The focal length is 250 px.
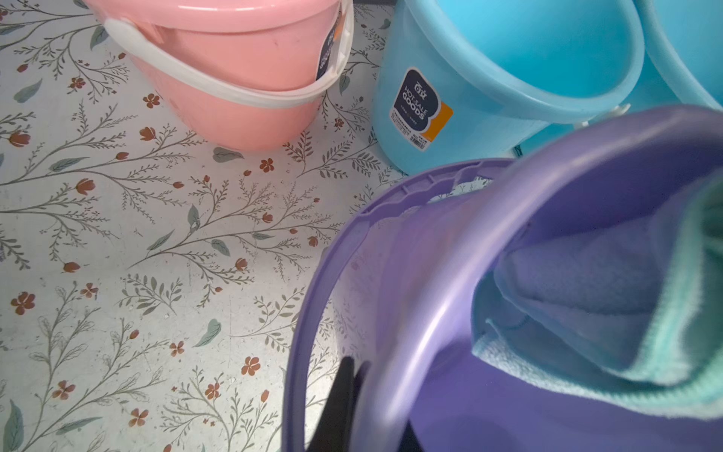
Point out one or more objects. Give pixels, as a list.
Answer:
- cloth [587,305]

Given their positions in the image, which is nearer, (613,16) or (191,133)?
(613,16)

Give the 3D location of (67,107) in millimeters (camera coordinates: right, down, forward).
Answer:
(-306, -115, 263)

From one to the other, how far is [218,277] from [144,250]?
7.4 cm

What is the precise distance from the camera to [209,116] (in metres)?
0.207

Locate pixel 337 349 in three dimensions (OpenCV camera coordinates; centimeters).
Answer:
(-2.5, 12.0, 26.4)

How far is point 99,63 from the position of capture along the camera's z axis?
282 mm

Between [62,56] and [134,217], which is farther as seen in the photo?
[62,56]

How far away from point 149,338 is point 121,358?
0.024m

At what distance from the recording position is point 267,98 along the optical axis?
0.175 metres

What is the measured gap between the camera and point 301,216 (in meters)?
0.291

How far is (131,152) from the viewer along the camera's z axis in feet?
0.878

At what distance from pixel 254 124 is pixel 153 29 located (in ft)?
0.297

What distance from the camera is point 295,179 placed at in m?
0.301

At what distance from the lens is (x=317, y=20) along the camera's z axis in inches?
6.39

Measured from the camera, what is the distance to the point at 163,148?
0.904ft

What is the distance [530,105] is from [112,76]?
0.413 meters
